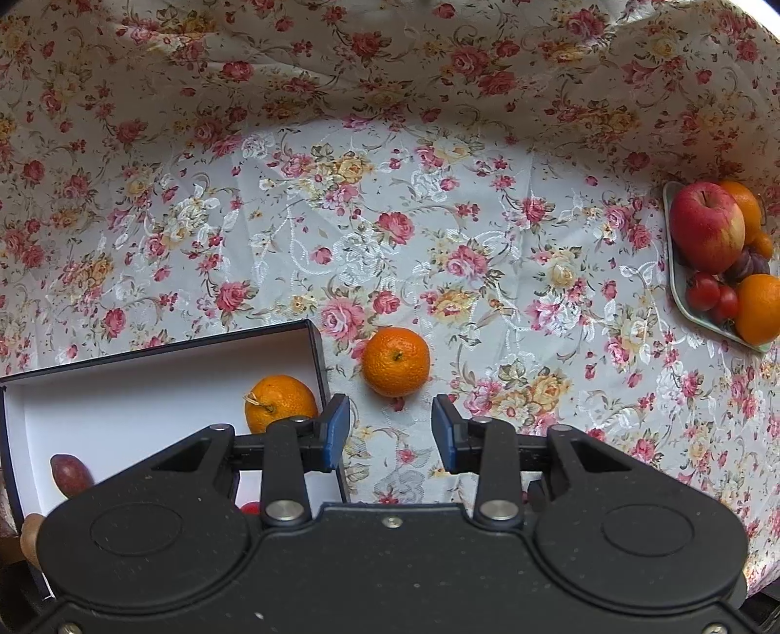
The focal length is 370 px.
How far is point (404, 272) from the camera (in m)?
0.24
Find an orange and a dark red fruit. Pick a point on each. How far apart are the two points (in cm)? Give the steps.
Orange: at (396, 357), depth ≈ 20.2 cm
Dark red fruit: at (702, 293), depth ≈ 22.3 cm
Difference across the image ≈ 26.1 cm
Depth difference = 22.3 - 20.2 = 2.1 cm
Straight-line distance = √(difference across the image² + depth difference²) = √(26.1² + 2.1²) = 26.2 cm
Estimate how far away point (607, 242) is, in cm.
25.4
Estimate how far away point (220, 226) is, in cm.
25.2
